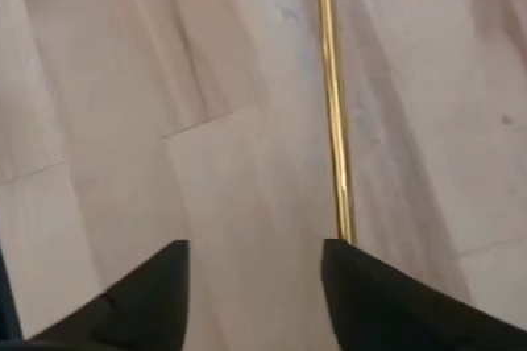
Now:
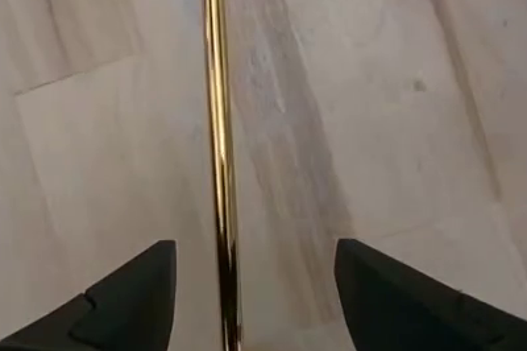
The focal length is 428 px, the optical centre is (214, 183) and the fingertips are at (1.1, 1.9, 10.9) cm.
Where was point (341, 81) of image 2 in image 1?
[437, 118]
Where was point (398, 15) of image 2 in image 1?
[485, 60]
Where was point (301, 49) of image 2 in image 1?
[400, 93]
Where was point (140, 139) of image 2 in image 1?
[264, 169]
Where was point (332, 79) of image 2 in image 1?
[429, 117]
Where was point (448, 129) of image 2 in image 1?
out of view
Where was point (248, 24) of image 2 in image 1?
[353, 75]
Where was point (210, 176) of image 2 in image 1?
[332, 198]
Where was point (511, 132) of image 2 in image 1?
out of view
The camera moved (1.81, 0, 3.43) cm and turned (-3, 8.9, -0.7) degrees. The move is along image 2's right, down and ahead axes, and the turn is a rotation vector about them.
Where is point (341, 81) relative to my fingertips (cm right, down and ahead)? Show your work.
Same point in image 1: (437, 118)
Lens distortion: small
Corrected for the turn = (437, 118) rotated by (3, -8.9, 0.7) degrees = (361, 102)
Parallax in y = 102 - 81 = 21 px
Pixels from centre = 102 - 183 = -81 px
Depth = (focal length * move down - pixels from centre * move ahead) / parallax = (428 * 0 - (-81) * 3.43) / 21 = (0 - (-277.83)) / 21 = 277.83 / 21 = 13.2 cm
Right of the camera = (x - centre x) * depth / focal length = (341 - 214) * 13.2 / 428 = 3.9 cm
Down from the camera = (y - centre y) * depth / focal length = (81 - 183) * 13.2 / 428 = -3.1 cm
Offset = (right, down, depth) - fingertips = (3.9, -3.1, 13.2) - (1.1, 1.9, 10.9) = (2.8, -5.0, 2.3) cm
If I closed now, would that point be between the fingertips? no
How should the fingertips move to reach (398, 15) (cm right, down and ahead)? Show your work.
Same point in image 1: (485, 60)
Lens distortion: small
Corrected for the turn = (485, 60) rotated by (3, -8.9, 0.7) degrees = (404, 49)
Parallax in y = 49 - 15 = 34 px
Pixels from centre = 49 - 183 = -134 px
Depth = (focal length * move down - pixels from centre * move ahead) / parallax = (428 * 0 - (-134) * 3.43) / 34 = (0 - (-459.62)) / 34 = 459.62 / 34 = 13.5 cm
Right of the camera = (x - centre x) * depth / focal length = (398 - 214) * 13.5 / 428 = 5.8 cm
Down from the camera = (y - centre y) * depth / focal length = (15 - 183) * 13.5 / 428 = -5.3 cm
Offset = (right, down, depth) - fingertips = (5.8, -5.3, 13.5) - (1.1, 1.9, 10.9) = (4.7, -7.2, 2.6) cm
If I closed now, would that point be between the fingertips? no
